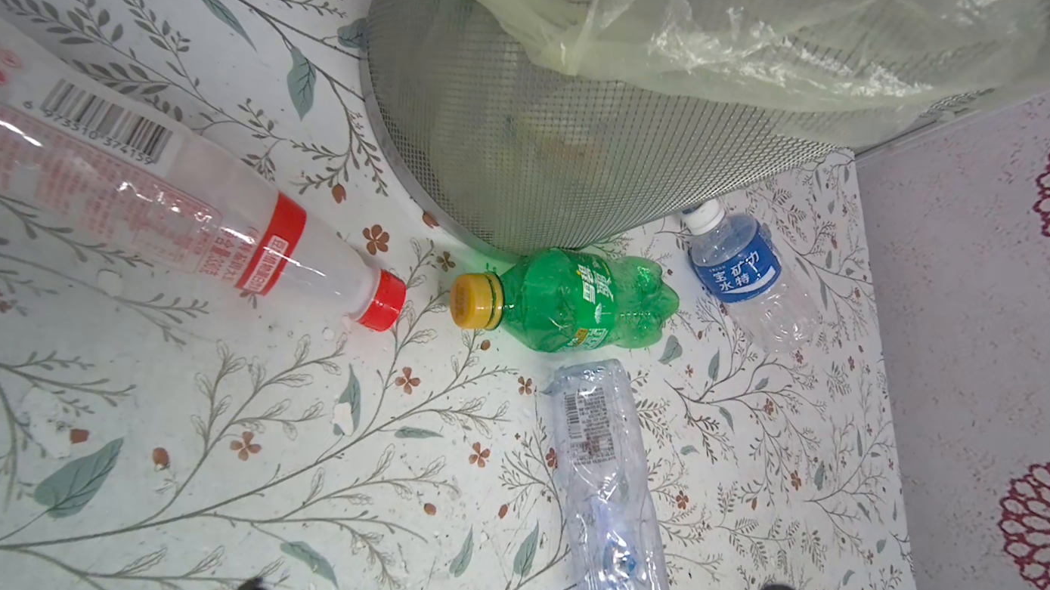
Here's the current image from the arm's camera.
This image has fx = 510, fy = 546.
Input: Camera-to-green bottle at pixel (580, 303) range (inches)? Return JSON.
Output: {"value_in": 11.9}
Input: Work out whether the red-capped bottle at pixel (98, 182) or the blue-labelled bottle at pixel (741, 270) is the more distant one. Return JSON.
Output: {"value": "blue-labelled bottle"}
Input: Can you measure the blue-labelled bottle at pixel (741, 270) to the red-capped bottle at pixel (98, 182) (inches)? Return JSON.
Output: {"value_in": 16.5}
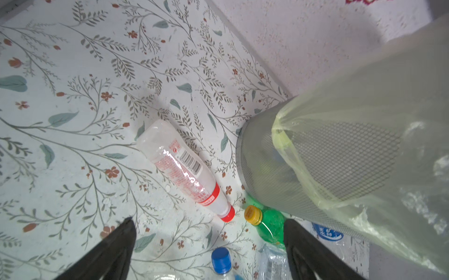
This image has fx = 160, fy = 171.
Input: Camera-to-red-capped bottle at pixel (187, 169) range (inches)? Return JSON.
Output: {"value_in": 8.6}
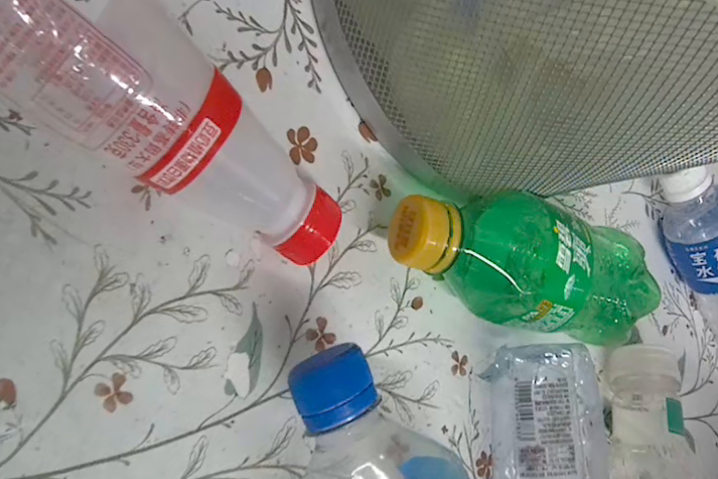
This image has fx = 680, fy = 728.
Input: Camera-to-blue-labelled bottle at pixel (717, 258) range (inches)? Return JSON.
Output: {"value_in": 17.9}
